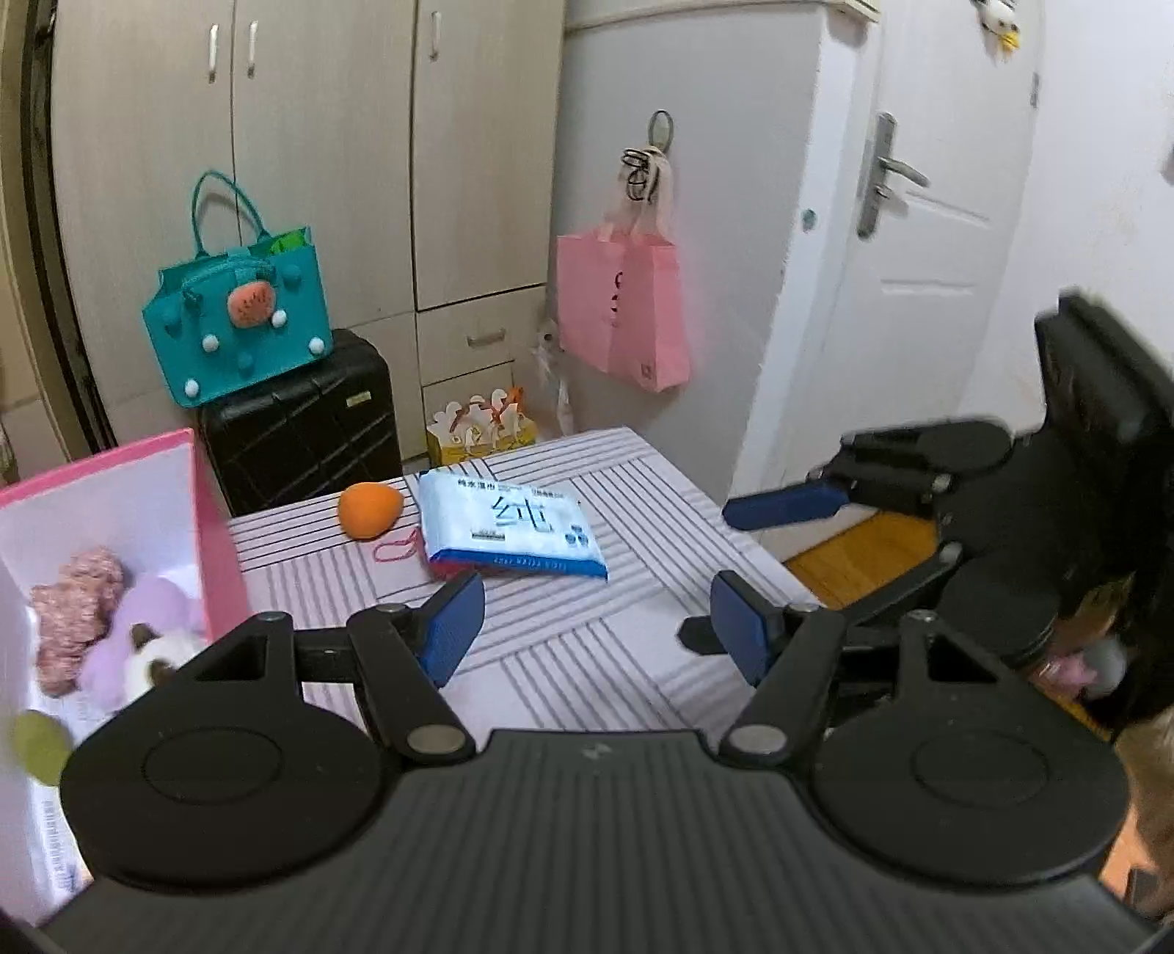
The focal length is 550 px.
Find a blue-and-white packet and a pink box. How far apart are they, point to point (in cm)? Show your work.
Blue-and-white packet: at (470, 518), depth ~ 33.7 cm
Pink box: at (144, 501), depth ~ 27.5 cm
Gap across the image ~ 22.3 cm
Depth gap = 33.7 - 27.5 = 6.2 cm
Total distance = sqrt(gap across the image**2 + depth gap**2) = sqrt(22.3**2 + 6.2**2) = 23.1 cm
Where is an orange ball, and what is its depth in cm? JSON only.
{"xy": [368, 508], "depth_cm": 35.9}
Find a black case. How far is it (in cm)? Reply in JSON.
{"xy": [307, 432], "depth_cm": 83.2}
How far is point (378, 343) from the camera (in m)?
1.084
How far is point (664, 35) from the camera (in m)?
0.771
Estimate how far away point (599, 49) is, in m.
0.917
